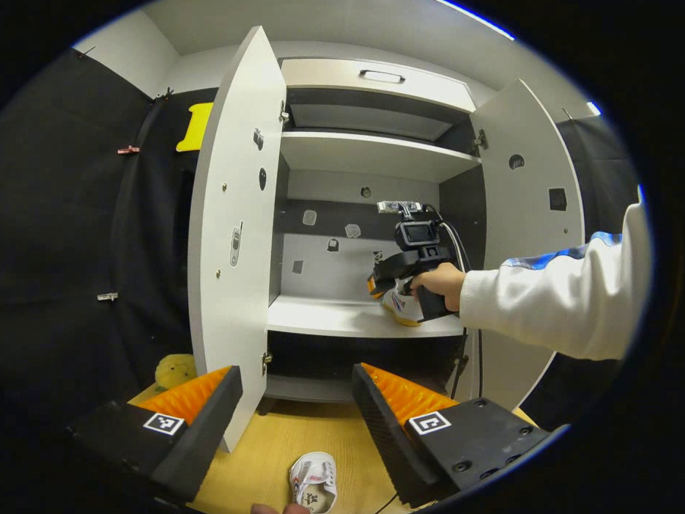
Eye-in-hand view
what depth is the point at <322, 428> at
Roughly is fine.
The camera depth at the point at <322, 428> is 446 mm.

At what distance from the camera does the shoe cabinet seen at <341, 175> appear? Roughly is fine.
The distance between the camera and the shoe cabinet seen at <341, 175> comes out to 710 mm.

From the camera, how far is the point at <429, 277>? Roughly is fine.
From the viewpoint of this photo, the point at <429, 277> is 335 mm away.

